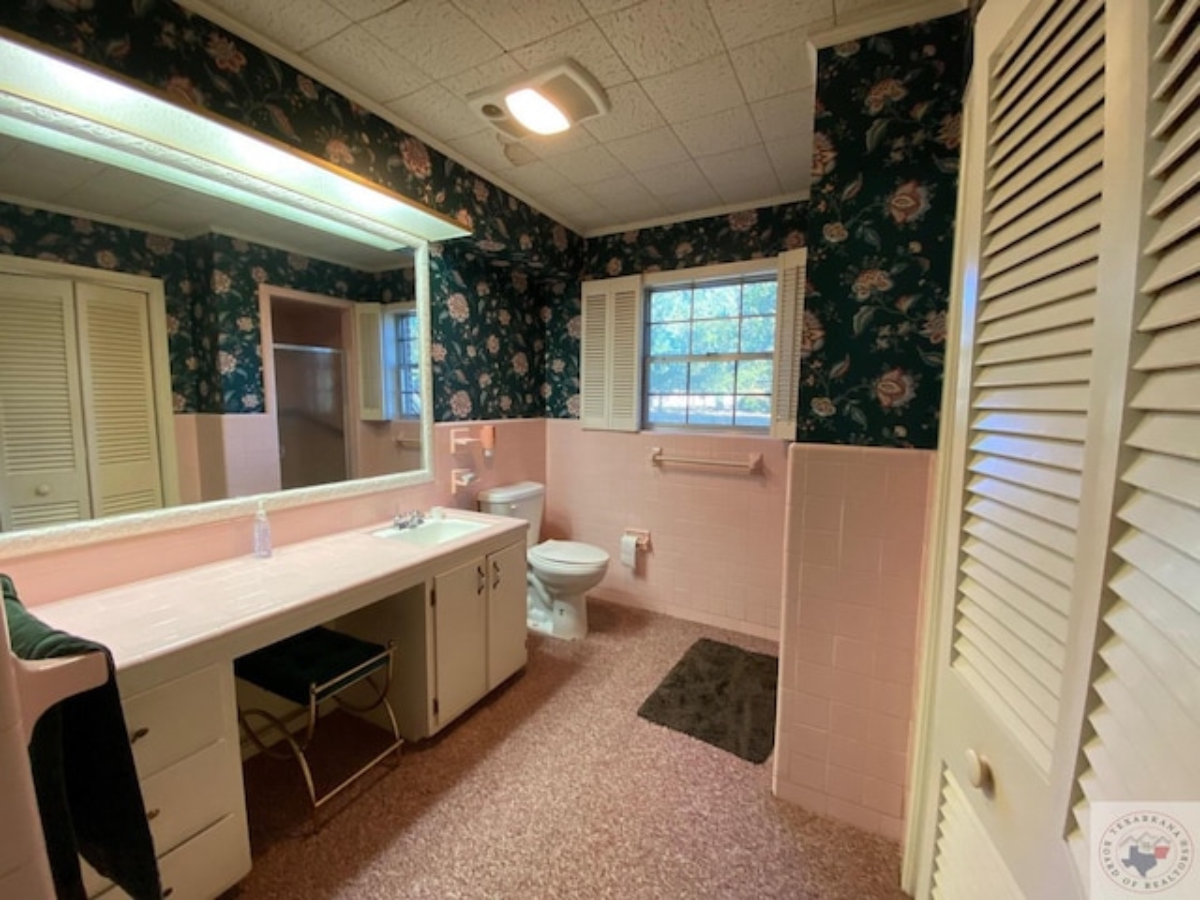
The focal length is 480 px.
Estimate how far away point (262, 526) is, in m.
1.721
